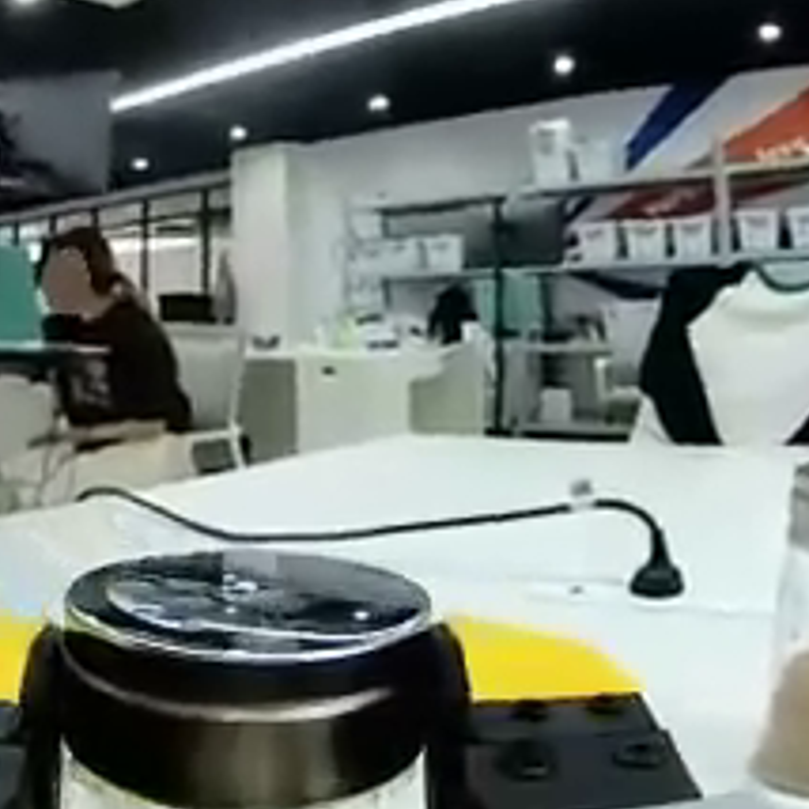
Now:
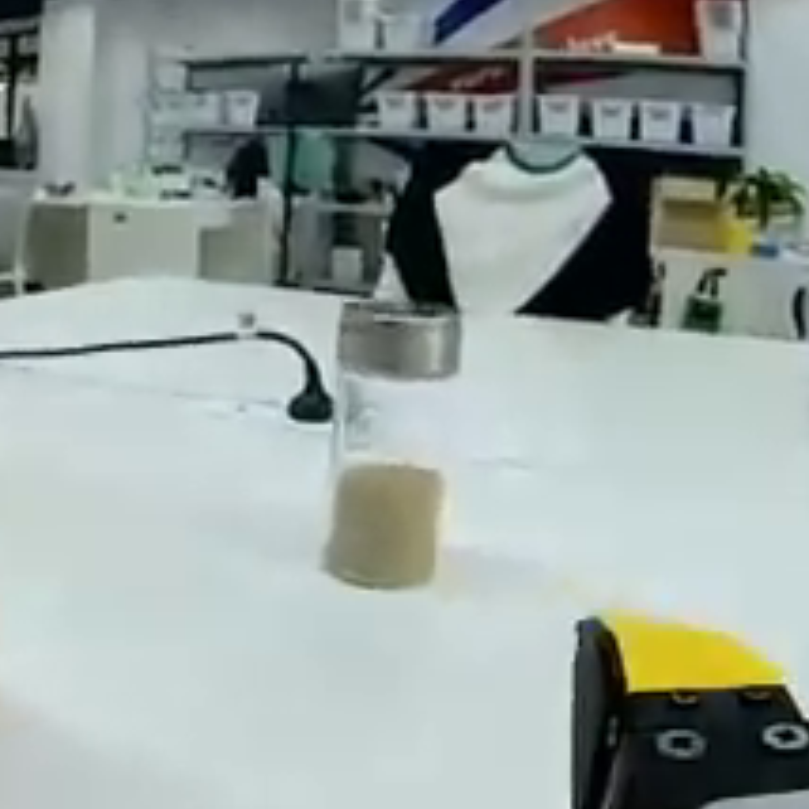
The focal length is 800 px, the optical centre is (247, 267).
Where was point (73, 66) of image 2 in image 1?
[267, 218]
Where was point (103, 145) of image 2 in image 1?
[303, 296]
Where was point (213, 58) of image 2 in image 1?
[408, 203]
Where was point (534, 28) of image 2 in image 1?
[724, 142]
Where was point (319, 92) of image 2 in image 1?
[522, 231]
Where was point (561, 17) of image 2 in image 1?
[749, 127]
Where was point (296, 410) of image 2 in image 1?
[641, 586]
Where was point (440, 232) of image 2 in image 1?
[696, 366]
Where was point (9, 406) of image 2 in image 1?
hidden
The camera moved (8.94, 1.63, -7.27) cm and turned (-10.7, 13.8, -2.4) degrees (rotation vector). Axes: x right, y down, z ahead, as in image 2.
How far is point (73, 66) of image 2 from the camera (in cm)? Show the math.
In image 1: (267, 218)
Lens distortion: too large to triangulate
Estimated depth: about 546.1 cm
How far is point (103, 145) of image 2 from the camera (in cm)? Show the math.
In image 1: (303, 296)
Lens distortion: small
With the camera's turn undone = (303, 296) rotated by (10.7, -13.8, 2.4) degrees = (110, 143)
Disparity in x = 110 - 103 = 7 px, too small to triangulate
Estimated depth: about 571.0 cm
